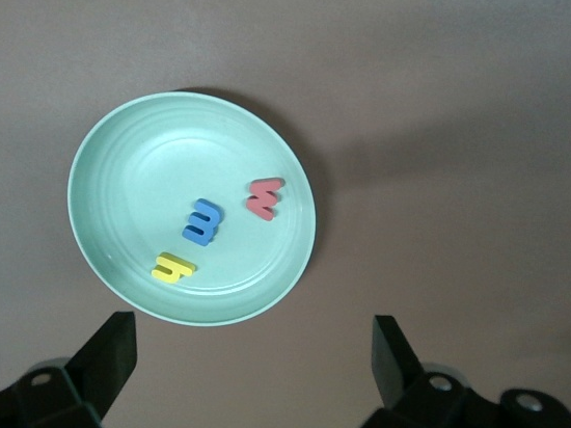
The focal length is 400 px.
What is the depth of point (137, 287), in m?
0.356
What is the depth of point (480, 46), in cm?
28.5
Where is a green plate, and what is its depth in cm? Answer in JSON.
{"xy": [169, 150], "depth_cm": 32.4}
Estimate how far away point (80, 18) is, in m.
0.302
